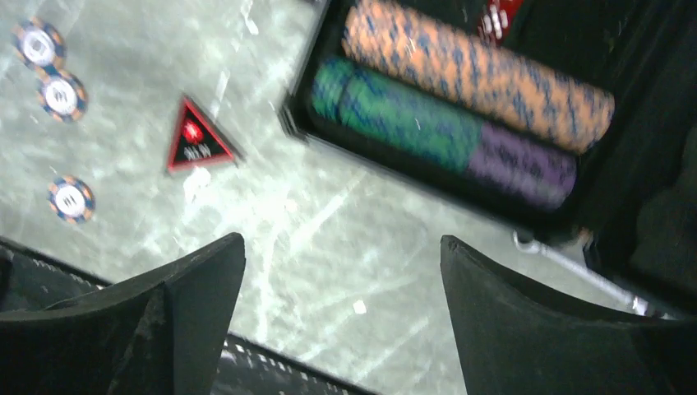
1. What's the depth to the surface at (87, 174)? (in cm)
31.0 cm.
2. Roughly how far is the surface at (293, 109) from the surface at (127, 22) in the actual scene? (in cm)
16.9 cm.
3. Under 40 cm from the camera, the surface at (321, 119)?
Yes.
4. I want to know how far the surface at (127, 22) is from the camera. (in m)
0.282 m.
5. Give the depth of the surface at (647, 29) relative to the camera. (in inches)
8.9 in.
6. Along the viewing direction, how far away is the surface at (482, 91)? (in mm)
226 mm.
